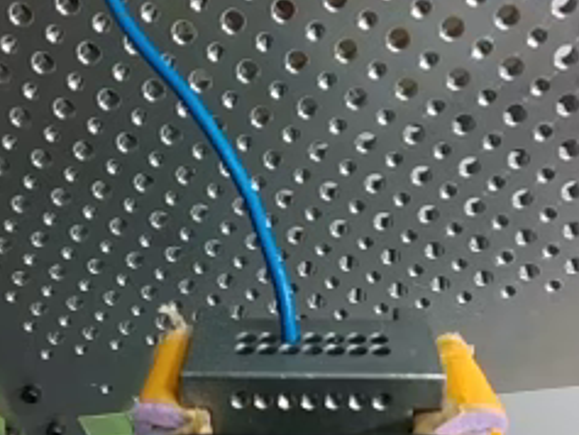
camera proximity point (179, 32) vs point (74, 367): point (179, 32)
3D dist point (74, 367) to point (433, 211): 8 in
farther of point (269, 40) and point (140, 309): point (140, 309)
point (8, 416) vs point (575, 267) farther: point (8, 416)
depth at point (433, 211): 13 in
